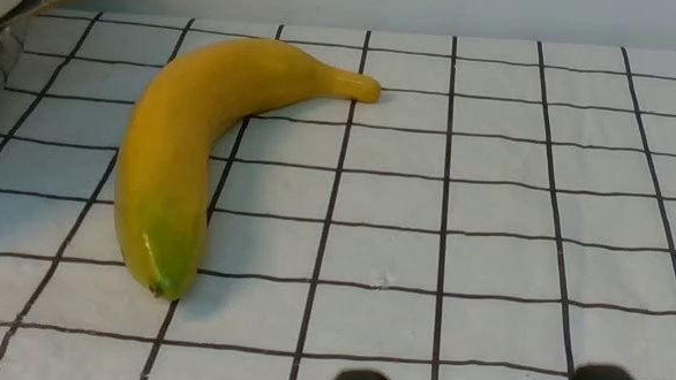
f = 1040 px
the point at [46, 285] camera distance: 40 centimeters
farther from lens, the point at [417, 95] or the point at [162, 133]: the point at [417, 95]
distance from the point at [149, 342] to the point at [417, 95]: 21 centimeters
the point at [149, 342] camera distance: 37 centimeters
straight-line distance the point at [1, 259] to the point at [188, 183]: 8 centimeters
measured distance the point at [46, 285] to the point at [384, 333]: 12 centimeters
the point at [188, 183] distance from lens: 40 centimeters
